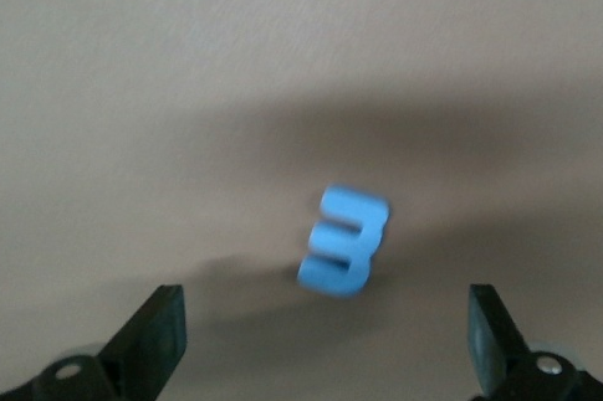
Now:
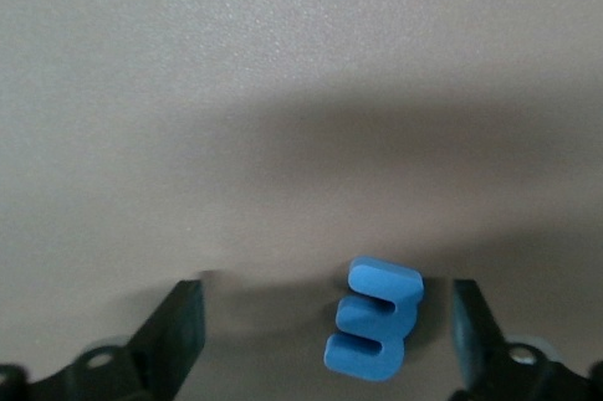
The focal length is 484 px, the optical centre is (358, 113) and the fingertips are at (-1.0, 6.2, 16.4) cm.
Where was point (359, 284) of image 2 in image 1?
[330, 211]
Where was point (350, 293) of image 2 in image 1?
[322, 219]
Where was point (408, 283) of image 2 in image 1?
[374, 210]
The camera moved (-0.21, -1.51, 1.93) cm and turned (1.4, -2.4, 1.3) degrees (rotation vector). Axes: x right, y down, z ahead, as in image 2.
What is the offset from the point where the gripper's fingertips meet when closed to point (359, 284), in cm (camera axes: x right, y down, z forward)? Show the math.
Match in image 1: (330, 211)
Lens distortion: small
Without the rotation = (330, 211) rotated by (-1.4, 2.4, -1.3) degrees = (353, 224)
Parallax in y = 224 − 284 = -60 px
Pixels from centre = 224 − 113 = 111 px
Depth = (focal length × move down − pixels from centre × move ahead) / parallax = (484 × (-1.51) − 111 × 1.93) / (-60) = (-730.84 − 214.23) / (-60) = -945.07 / (-60) = 15.8 cm
Right of the camera = (x − centre x) × depth / focal length = (359 − 358) × 15.8 / 484 = 0.0 cm
Down from the camera = (y − centre y) × depth / focal length = (284 − 113) × 15.8 / 484 = 5.6 cm
Offset = (right, down, depth) − fingertips = (0.0, 5.6, 15.8) − (-1.0, 6.2, 16.4) = (1.0, -0.6, -0.6) cm
Would the fingertips close on that exact spot? yes
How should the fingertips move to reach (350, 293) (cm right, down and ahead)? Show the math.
Match in image 1: (322, 219)
Lens distortion: small
Without the rotation = (322, 219) rotated by (-1.4, 2.4, -1.3) degrees = (345, 232)
Parallax in y = 232 − 293 = -61 px
Pixels from centre = 232 − 113 = 119 px
Depth = (focal length × move down − pixels from centre × move ahead) / parallax = (484 × (-1.51) − 119 × 1.93) / (-61) = (-730.84 − 229.67) / (-61) = -960.51 / (-61) = 15.7 cm
Right of the camera = (x − centre x) × depth / focal length = (350 − 358) × 15.7 / 484 = -0.3 cm
Down from the camera = (y − centre y) × depth / focal length = (293 − 113) × 15.7 / 484 = 5.8 cm
Offset = (right, down, depth) − fingertips = (-0.3, 5.8, 15.7) − (-1.0, 6.2, 16.4) = (0.7, -0.4, -0.7) cm
Would the fingertips close on that exact spot? yes
